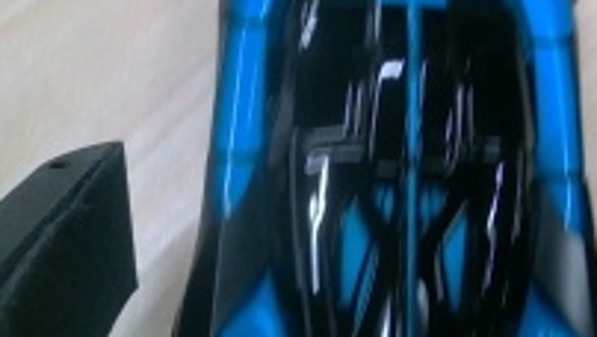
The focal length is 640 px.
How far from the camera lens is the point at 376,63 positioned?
0.285 feet

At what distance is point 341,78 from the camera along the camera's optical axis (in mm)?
87

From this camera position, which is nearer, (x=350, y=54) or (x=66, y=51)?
(x=350, y=54)

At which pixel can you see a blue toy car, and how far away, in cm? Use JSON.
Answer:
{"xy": [409, 167], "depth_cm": 8.3}

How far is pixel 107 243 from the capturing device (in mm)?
87

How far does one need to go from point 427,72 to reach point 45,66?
8.7 cm

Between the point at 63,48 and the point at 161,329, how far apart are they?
0.06m

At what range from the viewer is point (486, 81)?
0.09m

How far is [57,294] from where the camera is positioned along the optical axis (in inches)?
2.89

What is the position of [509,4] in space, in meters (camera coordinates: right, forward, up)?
(0.031, 0.091, 0.024)

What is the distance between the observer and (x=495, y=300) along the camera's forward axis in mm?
80

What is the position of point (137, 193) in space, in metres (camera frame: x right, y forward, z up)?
(-0.032, 0.128, -0.005)

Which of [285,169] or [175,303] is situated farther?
[175,303]

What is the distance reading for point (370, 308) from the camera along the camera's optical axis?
0.08 meters

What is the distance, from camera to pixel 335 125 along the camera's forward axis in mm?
85

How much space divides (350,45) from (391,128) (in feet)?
0.04
